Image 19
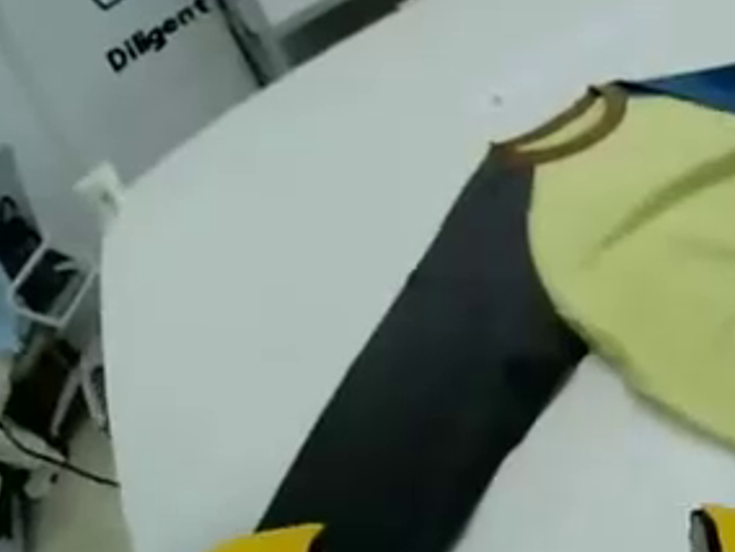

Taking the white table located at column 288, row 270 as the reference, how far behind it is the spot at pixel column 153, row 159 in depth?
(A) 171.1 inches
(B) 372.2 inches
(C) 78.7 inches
C
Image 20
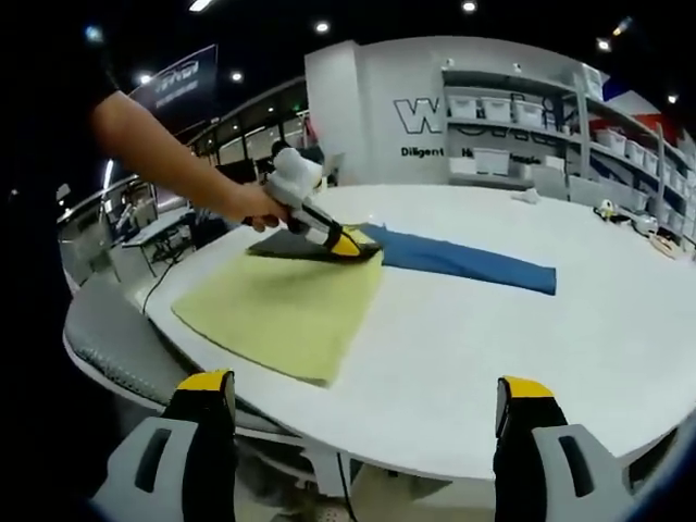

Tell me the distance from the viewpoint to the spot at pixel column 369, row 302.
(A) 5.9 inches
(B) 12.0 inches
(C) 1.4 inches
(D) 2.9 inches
B
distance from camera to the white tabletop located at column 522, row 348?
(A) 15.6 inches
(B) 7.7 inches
B
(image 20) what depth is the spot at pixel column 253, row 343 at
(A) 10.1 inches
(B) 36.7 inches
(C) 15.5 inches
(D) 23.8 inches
A
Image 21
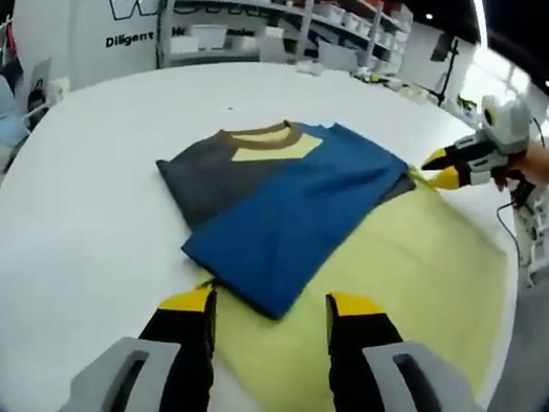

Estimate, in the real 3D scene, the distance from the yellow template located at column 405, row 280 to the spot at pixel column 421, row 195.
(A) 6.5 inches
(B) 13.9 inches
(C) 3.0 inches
A
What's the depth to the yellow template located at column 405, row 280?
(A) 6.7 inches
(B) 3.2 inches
A
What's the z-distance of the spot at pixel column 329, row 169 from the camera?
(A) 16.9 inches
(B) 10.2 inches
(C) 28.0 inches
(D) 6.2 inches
B
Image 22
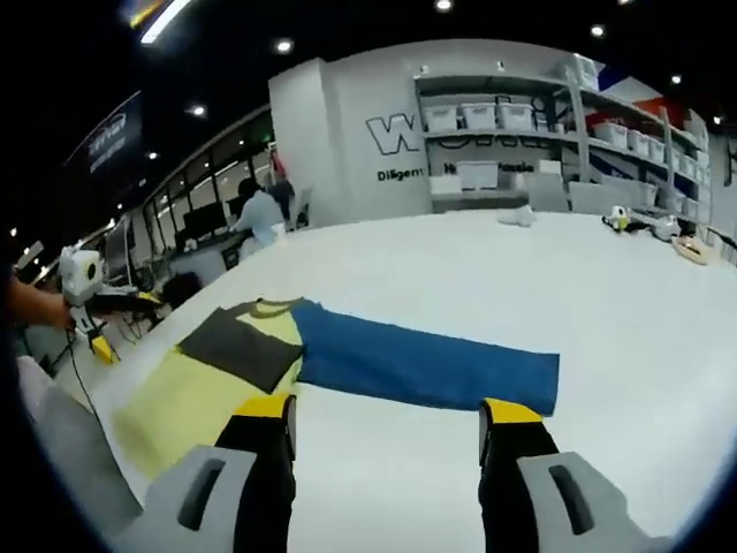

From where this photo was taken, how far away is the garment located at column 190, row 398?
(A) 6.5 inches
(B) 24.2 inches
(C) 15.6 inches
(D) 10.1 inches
D
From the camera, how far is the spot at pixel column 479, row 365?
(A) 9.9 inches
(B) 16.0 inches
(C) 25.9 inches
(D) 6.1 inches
A
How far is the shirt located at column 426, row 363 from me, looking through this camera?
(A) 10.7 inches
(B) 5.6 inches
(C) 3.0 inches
A
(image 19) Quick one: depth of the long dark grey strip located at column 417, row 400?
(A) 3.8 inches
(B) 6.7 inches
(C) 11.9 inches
C
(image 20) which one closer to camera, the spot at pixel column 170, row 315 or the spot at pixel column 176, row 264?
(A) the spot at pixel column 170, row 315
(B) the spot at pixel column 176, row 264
A
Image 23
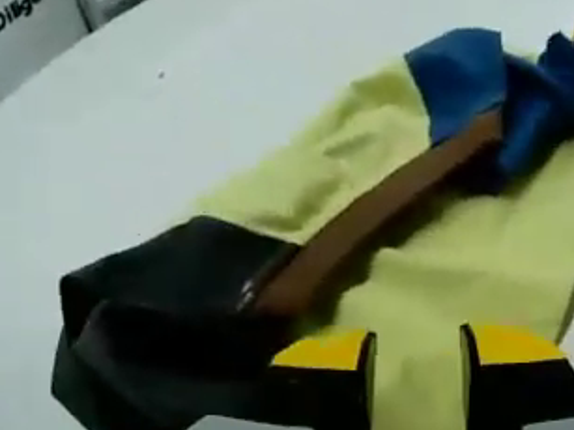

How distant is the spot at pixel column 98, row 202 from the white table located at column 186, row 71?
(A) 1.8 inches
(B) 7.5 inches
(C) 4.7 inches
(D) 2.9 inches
B
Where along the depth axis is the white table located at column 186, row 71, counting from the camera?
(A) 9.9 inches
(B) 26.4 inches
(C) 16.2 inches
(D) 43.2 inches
C
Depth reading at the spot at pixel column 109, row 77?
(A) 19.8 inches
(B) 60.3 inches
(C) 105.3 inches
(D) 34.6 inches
A
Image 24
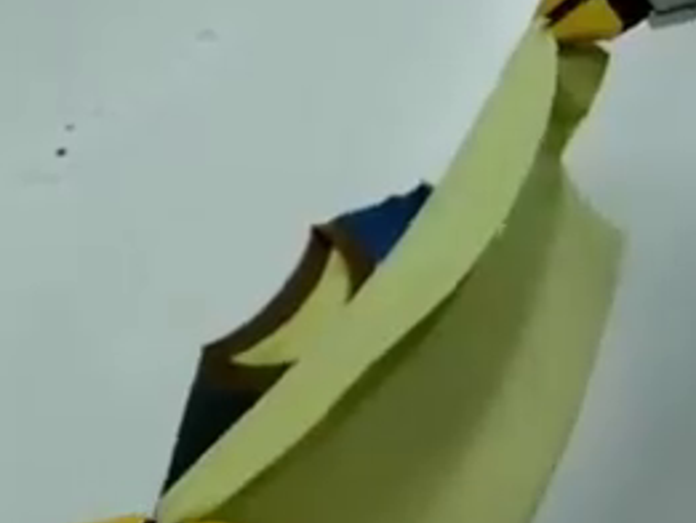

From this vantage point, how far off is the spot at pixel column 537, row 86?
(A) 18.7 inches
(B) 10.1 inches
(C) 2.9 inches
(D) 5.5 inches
B
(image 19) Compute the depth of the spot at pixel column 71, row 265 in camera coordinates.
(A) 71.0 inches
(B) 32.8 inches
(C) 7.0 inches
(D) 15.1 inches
A
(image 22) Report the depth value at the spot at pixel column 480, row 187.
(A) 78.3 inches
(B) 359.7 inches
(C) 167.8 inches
A
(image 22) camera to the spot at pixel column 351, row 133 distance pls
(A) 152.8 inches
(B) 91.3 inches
B
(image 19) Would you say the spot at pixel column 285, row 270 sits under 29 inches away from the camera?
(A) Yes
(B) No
A
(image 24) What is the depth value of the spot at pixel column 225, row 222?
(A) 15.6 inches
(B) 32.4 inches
A
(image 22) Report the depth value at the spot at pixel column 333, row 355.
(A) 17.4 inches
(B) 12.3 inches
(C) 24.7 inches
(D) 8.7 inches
B
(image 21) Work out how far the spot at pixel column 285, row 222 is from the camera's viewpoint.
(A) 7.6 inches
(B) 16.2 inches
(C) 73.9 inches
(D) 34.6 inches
A
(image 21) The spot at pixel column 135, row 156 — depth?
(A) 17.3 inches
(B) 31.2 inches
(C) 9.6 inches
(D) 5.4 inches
C
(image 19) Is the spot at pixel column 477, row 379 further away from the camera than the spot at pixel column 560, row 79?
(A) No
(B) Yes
A
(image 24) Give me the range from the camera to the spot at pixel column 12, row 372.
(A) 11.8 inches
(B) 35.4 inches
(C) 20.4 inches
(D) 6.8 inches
A
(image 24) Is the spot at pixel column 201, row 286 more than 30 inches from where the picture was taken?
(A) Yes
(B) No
B
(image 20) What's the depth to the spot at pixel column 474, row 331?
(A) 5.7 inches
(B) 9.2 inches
B
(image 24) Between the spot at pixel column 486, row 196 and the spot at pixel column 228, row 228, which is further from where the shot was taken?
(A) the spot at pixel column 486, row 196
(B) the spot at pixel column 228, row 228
B
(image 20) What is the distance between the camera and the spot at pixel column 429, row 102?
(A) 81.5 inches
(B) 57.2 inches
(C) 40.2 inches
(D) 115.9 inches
A
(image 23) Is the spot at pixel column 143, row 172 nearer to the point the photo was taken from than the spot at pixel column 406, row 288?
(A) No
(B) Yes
A
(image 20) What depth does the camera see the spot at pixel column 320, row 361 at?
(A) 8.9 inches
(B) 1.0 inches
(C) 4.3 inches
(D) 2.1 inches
A
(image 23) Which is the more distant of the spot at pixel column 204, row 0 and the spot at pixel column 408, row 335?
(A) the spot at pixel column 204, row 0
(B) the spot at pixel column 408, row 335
A
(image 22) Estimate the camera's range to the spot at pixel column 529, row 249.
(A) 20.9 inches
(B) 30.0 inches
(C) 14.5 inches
A
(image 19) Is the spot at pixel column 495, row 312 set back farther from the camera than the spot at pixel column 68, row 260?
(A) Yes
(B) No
B
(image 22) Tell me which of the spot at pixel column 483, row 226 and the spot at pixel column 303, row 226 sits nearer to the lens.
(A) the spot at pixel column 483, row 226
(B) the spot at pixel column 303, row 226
A
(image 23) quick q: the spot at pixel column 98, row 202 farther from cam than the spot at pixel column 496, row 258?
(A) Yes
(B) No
A
